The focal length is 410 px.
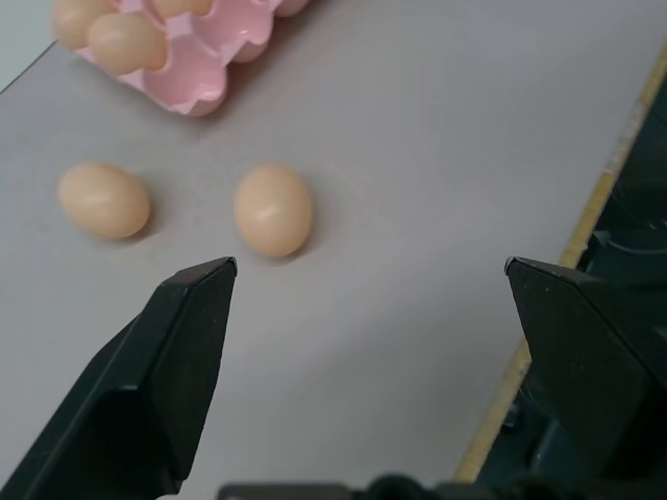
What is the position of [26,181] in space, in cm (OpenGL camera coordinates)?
(-19.3, 4.5, -25.5)

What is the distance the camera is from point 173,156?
9.58 inches

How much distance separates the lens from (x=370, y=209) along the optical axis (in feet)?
0.68

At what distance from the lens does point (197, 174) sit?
0.773 feet

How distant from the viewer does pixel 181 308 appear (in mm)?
70

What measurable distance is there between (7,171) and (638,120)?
1.215 ft

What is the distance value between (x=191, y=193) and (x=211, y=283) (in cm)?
16.3

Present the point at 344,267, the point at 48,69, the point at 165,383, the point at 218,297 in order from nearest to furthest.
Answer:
the point at 165,383 < the point at 218,297 < the point at 344,267 < the point at 48,69

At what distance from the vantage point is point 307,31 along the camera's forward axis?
267mm

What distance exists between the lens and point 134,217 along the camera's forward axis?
0.695ft

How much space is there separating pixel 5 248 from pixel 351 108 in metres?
0.22

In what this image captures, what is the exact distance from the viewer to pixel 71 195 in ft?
0.67

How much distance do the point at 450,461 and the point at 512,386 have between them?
3.9 centimetres

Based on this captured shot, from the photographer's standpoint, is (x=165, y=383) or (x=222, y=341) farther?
(x=222, y=341)

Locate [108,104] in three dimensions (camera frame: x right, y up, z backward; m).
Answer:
(-0.149, 0.099, -0.270)

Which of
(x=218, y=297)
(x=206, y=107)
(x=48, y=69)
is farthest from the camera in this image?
(x=48, y=69)

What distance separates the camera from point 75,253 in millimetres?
228

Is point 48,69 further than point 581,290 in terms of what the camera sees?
Yes

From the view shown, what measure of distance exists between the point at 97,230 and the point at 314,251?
11.2cm

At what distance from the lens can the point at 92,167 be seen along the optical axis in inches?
8.26

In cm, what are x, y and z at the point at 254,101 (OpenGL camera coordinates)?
(-4.8, 9.3, -25.1)

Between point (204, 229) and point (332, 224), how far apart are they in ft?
0.23

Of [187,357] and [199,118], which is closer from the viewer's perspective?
[187,357]
